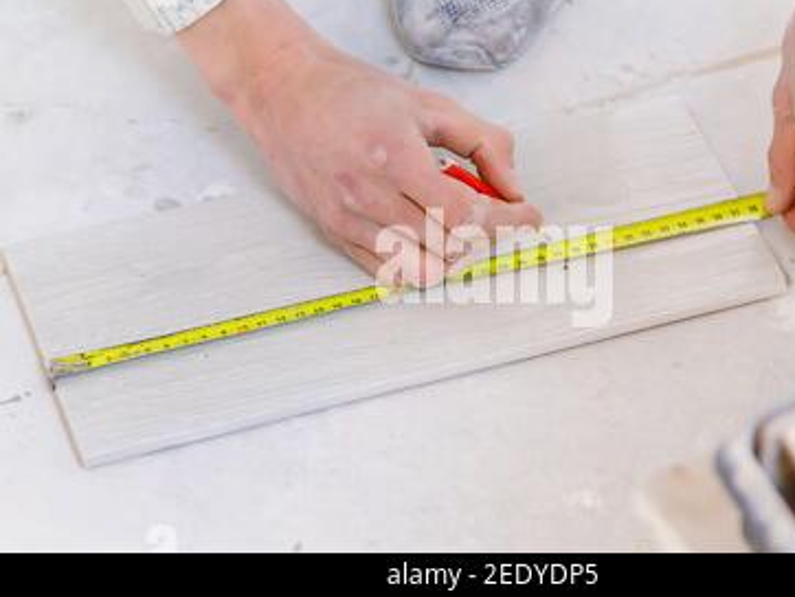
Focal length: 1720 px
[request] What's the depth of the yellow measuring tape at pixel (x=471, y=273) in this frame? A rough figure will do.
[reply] Approx. 91cm
